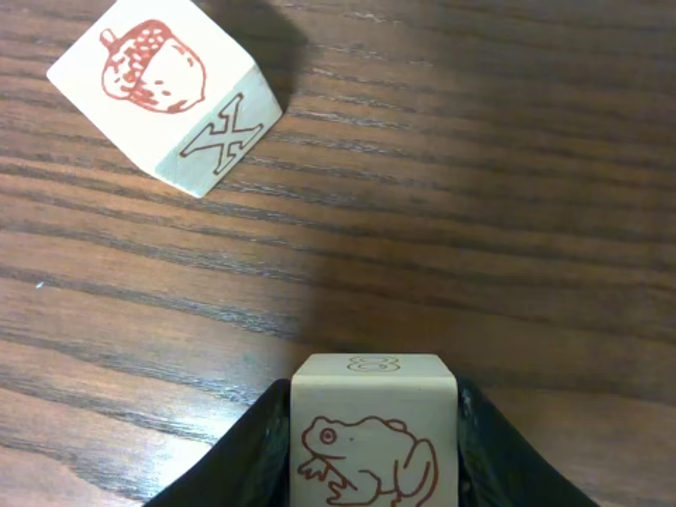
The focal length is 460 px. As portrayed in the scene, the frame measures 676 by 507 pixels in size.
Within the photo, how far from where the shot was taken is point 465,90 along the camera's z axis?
0.377 feet

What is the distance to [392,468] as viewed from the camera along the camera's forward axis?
80 millimetres

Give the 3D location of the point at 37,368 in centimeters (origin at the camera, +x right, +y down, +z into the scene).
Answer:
(-7.5, 2.9, 11.9)

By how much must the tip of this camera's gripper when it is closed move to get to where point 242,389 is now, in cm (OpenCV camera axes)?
(-2.9, -0.1, 1.9)

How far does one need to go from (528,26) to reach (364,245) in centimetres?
7.1

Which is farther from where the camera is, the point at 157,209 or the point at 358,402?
the point at 157,209

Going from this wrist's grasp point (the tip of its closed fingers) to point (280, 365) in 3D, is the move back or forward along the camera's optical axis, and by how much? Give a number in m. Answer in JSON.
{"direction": "forward", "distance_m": 0.019}

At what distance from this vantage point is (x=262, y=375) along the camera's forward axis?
11.4 centimetres

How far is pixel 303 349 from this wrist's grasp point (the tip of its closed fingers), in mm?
26

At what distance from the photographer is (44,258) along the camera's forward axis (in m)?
0.120

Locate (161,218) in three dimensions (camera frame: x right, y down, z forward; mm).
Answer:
(-45, -9, 119)

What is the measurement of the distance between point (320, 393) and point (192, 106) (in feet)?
0.192

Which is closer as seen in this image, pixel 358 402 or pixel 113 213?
pixel 358 402

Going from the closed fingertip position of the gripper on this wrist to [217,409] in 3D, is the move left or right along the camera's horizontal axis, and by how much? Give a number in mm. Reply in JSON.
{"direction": "left", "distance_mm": 35}

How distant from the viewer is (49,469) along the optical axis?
0.117 meters

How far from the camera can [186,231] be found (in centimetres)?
11.8

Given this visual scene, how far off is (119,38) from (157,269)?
5.3 centimetres

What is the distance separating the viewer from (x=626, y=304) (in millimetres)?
108

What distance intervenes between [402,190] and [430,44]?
3.9cm

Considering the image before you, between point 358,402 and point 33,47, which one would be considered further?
point 33,47

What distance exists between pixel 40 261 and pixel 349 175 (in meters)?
0.082

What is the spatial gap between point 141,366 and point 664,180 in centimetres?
13.9

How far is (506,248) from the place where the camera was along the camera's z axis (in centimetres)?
11.1

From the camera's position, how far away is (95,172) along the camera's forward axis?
0.121 m

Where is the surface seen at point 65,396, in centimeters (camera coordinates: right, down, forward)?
(-6.8, 3.6, 11.7)
